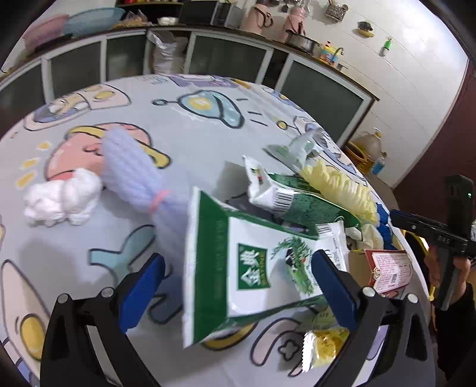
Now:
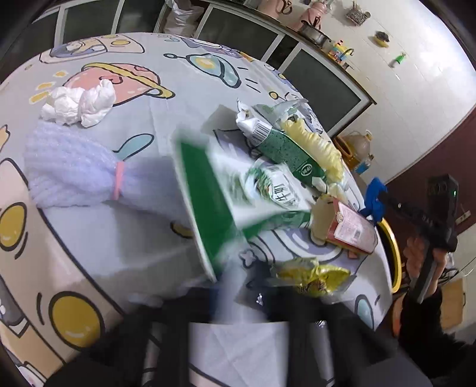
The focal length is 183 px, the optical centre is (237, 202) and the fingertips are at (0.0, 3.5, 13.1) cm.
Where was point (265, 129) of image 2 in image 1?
[287, 197]
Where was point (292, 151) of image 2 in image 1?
[320, 210]
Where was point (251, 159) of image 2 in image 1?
[275, 225]
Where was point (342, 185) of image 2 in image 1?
[376, 224]
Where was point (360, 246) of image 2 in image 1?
[398, 286]
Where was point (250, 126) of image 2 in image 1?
[269, 201]
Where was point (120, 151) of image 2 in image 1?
[122, 253]
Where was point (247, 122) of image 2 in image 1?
[264, 196]
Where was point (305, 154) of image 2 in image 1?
[335, 208]
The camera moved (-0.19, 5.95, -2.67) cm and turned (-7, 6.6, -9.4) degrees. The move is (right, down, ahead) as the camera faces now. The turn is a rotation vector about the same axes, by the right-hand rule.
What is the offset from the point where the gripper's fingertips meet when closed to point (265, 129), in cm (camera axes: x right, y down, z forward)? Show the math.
In image 1: (287, 197)
Lens distortion: too large to triangulate
Estimated depth ≈ 18.7 cm
Right of the camera ≈ 3.0 cm
Down from the camera ≈ -8.0 cm
From the fingertips = (right, down, depth) - fingertips = (3.0, -8.0, 18.7) - (0.0, 3.5, 13.1) = (3.0, -11.5, 5.6) cm
Between the fingers? no
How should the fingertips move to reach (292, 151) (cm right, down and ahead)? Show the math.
In image 1: (320, 210)
Lens distortion: too large to triangulate
Estimated depth ≈ 20.7 cm
Right of the camera ≈ 6.5 cm
Down from the camera ≈ -6.1 cm
From the fingertips = (right, down, depth) - fingertips = (6.5, -6.1, 20.7) - (0.0, 3.5, 13.1) = (6.5, -9.6, 7.6) cm
Between the fingers? no
